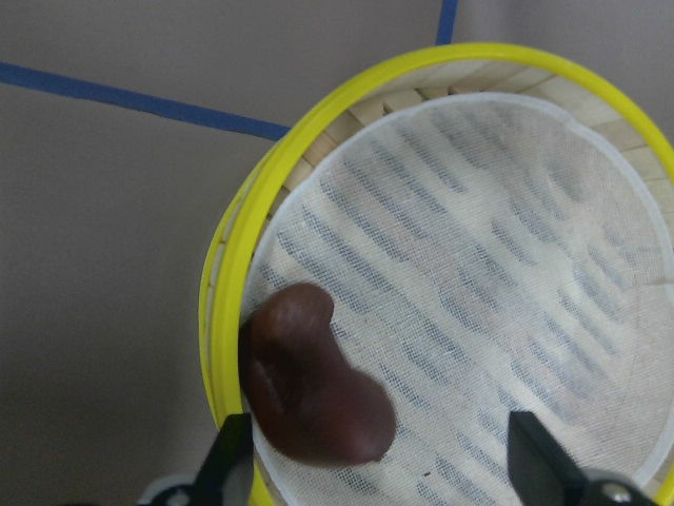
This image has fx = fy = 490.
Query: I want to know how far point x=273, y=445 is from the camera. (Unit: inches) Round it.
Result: 7 inches.
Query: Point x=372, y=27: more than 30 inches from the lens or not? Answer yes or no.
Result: No.
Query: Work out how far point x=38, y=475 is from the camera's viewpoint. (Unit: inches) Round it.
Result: 10 inches.
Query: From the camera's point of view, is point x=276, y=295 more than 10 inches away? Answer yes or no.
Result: No.
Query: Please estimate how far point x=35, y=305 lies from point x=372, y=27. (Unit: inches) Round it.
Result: 10 inches.
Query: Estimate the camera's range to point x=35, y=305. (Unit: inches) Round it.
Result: 10 inches.
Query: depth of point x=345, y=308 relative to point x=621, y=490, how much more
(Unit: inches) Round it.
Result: 4 inches.
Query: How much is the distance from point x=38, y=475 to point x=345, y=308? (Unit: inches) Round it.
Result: 7 inches.
